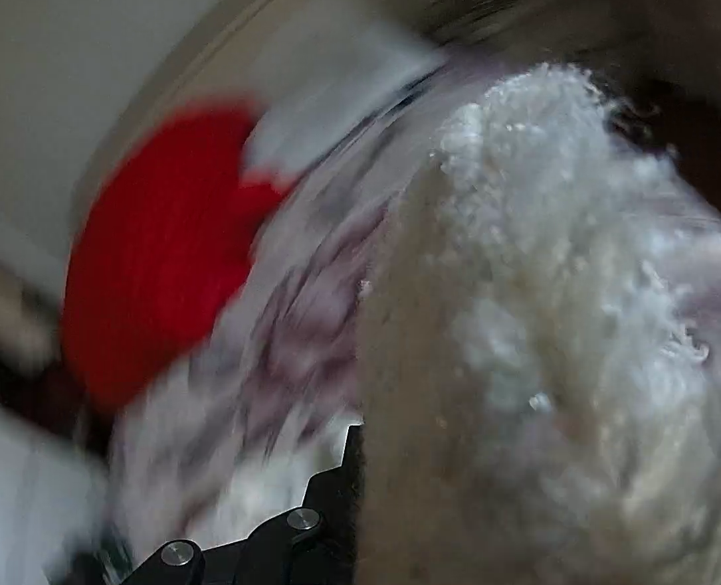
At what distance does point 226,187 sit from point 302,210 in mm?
269

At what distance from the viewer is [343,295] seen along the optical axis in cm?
40.1

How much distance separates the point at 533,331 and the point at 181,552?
8.2 cm

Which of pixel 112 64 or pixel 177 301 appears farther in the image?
pixel 112 64

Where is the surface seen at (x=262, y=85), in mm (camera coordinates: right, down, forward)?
(-258, -542, 969)

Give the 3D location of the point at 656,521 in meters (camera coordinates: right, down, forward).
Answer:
(0.045, 0.034, 0.044)

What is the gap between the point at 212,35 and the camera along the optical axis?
3.057ft

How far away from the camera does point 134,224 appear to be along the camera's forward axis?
74.9cm

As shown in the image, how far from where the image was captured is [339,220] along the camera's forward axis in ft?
1.661

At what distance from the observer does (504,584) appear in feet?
0.160

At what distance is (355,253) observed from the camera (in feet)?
1.418

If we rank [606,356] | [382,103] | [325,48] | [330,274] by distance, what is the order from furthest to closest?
[325,48], [382,103], [330,274], [606,356]

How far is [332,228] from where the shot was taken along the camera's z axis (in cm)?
50.3

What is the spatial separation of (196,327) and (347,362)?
17.18 inches

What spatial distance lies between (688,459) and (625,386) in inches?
0.71

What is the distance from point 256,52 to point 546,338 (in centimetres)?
110.0

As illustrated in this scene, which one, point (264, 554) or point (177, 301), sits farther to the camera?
point (177, 301)

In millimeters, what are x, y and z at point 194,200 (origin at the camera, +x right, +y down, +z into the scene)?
(-324, -185, 754)

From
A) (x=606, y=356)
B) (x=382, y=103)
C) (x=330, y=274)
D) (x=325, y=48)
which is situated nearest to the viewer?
(x=606, y=356)

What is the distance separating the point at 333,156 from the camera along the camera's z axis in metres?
0.666

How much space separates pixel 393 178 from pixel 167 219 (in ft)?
1.602

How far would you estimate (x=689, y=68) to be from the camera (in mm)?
653

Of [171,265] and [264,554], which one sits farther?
[171,265]
